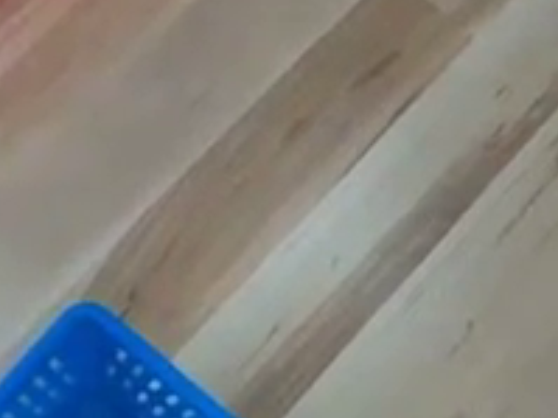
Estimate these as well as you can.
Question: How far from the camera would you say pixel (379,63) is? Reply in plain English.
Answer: The range from the camera to pixel (379,63) is 37.2 centimetres.

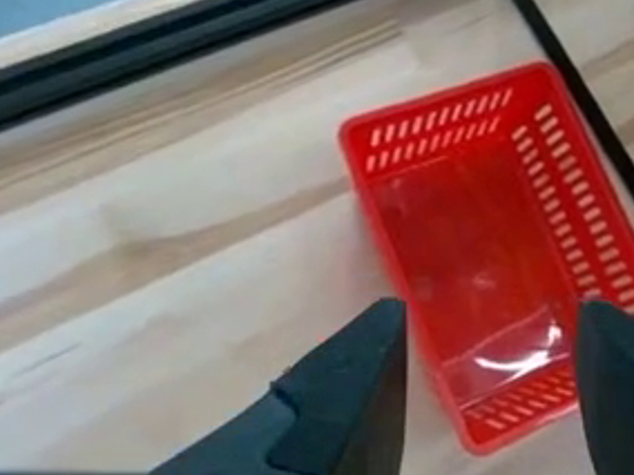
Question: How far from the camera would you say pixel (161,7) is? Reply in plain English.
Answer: The range from the camera to pixel (161,7) is 37.4 centimetres.

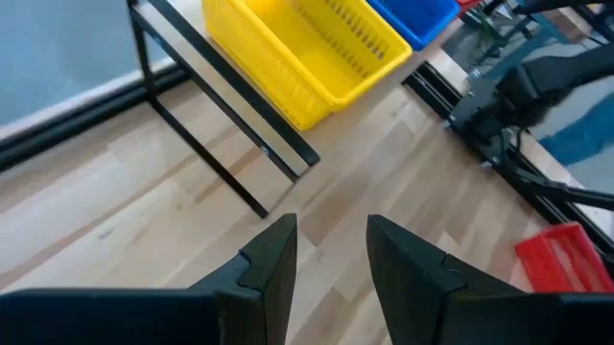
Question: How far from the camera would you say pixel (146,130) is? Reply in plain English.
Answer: The range from the camera to pixel (146,130) is 36.7 centimetres.

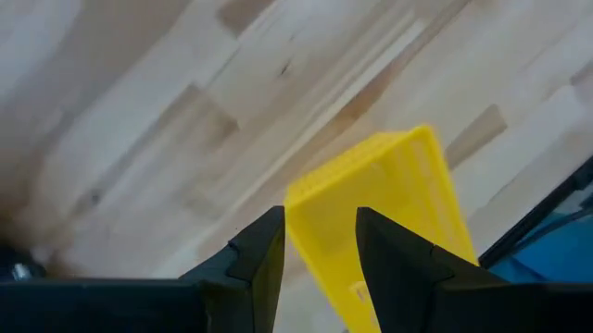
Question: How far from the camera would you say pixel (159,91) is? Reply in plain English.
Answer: The range from the camera to pixel (159,91) is 20.4 centimetres.

